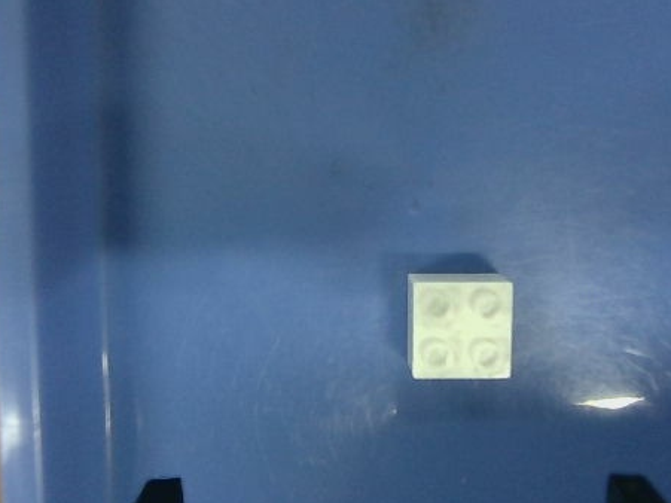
what is distance between the surface at (x=368, y=460) and the surface at (x=377, y=112)
(in m) Leave out the unit. -> 0.131
From the camera, how far is the surface at (x=87, y=45)? (in m) Leave out the unit. -> 0.232
What's the distance to the surface at (x=217, y=113) from the camera position? (in m) Leave out the unit. -> 0.248
Estimate the camera's range to the surface at (x=368, y=460). (in m) Leave out the unit. -> 0.264
